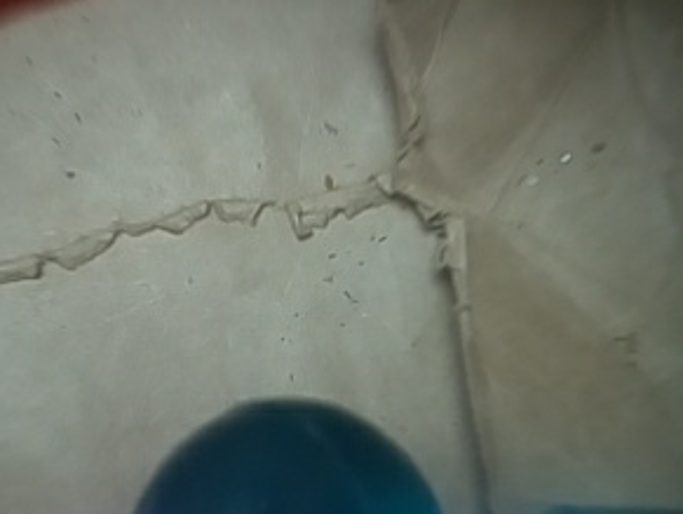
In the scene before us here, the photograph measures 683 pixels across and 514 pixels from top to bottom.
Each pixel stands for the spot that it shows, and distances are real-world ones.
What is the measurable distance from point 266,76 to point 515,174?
54mm

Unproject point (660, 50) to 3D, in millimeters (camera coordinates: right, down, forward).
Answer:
(64, -42, 162)

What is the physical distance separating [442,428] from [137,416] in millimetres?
61

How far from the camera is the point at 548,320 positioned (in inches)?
6.31

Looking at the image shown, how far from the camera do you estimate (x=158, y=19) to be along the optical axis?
0.511 ft

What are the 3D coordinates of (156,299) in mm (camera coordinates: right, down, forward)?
(-36, 8, 151)

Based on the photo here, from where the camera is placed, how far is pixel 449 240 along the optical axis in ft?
0.516

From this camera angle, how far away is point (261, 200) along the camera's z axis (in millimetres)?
156

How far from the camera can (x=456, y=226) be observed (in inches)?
6.17

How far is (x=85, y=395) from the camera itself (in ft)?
0.480

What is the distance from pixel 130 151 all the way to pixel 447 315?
7.2 centimetres

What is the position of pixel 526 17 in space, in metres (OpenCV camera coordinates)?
(0.037, -0.048, 0.159)

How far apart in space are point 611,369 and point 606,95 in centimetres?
5.7

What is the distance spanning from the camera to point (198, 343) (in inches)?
5.96

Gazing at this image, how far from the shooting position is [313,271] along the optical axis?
15.6 centimetres

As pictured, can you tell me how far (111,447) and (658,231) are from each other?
0.120 m

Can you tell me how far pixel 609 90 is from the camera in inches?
6.50

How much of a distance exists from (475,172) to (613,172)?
30mm
